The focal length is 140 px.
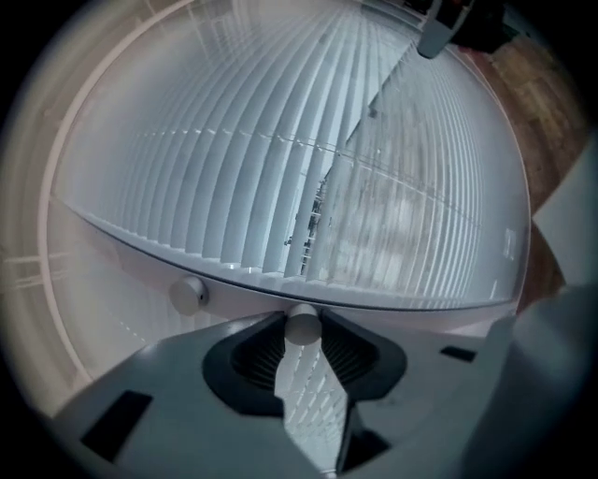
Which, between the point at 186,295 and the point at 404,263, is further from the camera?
the point at 404,263

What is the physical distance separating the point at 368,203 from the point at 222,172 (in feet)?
0.55

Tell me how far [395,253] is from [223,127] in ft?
0.85

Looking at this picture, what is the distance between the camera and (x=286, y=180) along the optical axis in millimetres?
143

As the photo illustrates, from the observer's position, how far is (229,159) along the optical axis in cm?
13.5

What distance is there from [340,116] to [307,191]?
11.4cm

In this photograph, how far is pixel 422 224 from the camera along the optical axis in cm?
15.1

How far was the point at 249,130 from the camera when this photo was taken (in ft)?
0.44

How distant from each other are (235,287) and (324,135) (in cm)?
18.7

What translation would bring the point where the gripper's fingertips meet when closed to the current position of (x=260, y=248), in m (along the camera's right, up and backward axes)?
(-0.050, 0.045, -0.035)

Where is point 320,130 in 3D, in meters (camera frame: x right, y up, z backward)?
(0.023, 0.131, -0.142)

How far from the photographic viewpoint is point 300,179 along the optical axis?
0.14 m

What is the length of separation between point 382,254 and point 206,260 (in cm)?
19.9

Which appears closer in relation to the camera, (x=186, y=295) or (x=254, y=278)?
(x=186, y=295)

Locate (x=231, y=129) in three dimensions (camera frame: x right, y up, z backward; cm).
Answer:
(-8.2, 13.2, -13.3)

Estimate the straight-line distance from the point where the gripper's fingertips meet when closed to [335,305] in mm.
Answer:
23

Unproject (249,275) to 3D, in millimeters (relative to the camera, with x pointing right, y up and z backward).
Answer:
(-49, -34, -131)

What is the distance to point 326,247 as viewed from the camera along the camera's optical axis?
149 millimetres

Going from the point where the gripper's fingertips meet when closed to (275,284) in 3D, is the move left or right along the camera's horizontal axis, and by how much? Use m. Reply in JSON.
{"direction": "left", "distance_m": 0.031}

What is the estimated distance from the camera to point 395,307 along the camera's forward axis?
116mm

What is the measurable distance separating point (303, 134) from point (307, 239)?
0.12 m

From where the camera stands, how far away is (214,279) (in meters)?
0.11

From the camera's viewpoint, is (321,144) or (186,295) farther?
(321,144)

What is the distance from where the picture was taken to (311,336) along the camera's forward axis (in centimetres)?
9.8
